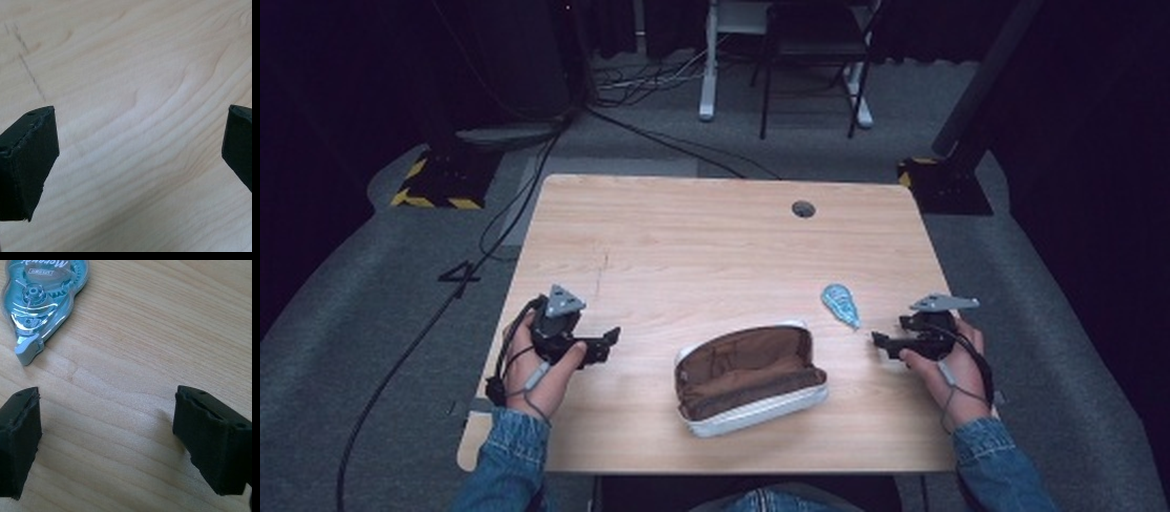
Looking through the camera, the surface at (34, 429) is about 3.1 in away.
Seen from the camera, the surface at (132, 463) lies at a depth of 4.0 in.
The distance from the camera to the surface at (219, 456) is 2.8 in.
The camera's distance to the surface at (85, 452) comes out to 4.0 in.
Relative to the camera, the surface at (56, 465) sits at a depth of 3.8 in.
